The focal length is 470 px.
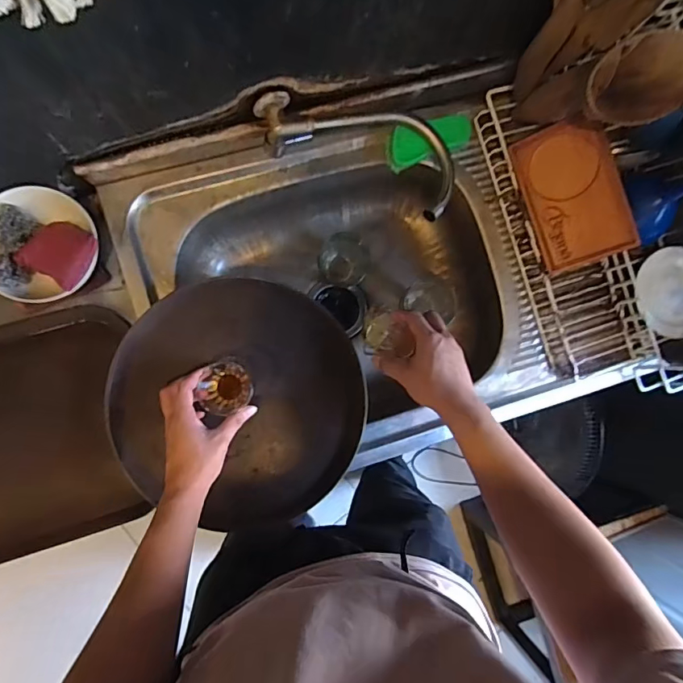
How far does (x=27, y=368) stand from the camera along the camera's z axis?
0.70m

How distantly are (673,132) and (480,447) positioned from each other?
0.61m

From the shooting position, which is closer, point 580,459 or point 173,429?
point 173,429

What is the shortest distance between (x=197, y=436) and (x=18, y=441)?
13.13 inches

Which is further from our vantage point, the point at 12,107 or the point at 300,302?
the point at 300,302

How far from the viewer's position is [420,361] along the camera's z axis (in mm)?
574

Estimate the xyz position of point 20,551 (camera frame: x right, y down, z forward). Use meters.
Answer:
(-0.466, 0.305, 0.679)

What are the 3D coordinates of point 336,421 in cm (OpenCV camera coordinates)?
(-0.7, 11.2, 65.7)

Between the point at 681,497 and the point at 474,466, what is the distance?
75.3 cm

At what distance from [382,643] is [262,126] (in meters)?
0.59

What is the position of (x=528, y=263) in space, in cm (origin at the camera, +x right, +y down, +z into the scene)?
(28.1, -11.7, 71.5)

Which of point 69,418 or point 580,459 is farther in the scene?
point 580,459

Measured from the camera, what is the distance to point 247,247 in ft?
2.62

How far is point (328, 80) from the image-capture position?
606 millimetres

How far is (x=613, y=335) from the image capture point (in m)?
0.72

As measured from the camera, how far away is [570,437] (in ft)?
3.38

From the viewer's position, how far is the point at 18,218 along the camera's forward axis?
0.62 metres

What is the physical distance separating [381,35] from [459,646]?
602 millimetres

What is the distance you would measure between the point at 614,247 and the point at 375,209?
1.229 ft

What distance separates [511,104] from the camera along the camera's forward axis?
2.375 feet

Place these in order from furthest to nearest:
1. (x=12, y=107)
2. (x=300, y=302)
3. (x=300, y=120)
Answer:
(x=300, y=302)
(x=300, y=120)
(x=12, y=107)

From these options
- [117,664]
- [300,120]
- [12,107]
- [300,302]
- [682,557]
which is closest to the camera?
[117,664]

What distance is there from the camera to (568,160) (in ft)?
2.18
